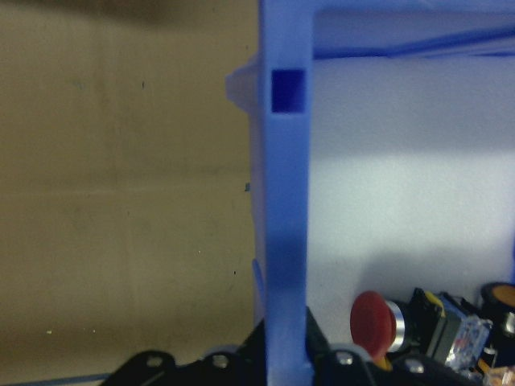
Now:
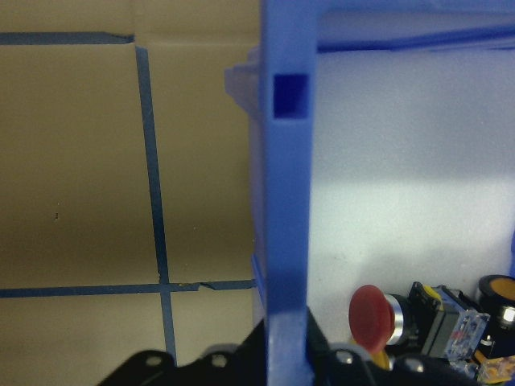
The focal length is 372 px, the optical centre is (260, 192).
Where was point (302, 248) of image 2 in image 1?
moved
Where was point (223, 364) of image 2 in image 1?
on the gripper
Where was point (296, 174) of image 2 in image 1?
moved
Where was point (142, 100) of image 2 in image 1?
out of view
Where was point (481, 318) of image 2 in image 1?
moved
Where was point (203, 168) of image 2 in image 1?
out of view
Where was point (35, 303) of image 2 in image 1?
out of view
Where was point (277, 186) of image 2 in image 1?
moved
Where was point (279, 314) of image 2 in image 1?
moved
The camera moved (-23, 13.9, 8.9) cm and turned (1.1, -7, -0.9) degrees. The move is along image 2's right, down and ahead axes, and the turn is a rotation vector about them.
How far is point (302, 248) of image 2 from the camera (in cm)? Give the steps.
In image 1: it moved, so can't triangulate
Estimated depth ~ 10.0 cm
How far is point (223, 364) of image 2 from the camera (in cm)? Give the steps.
In image 1: it moves with the camera, so can't triangulate
Estimated depth ~ 11.1 cm
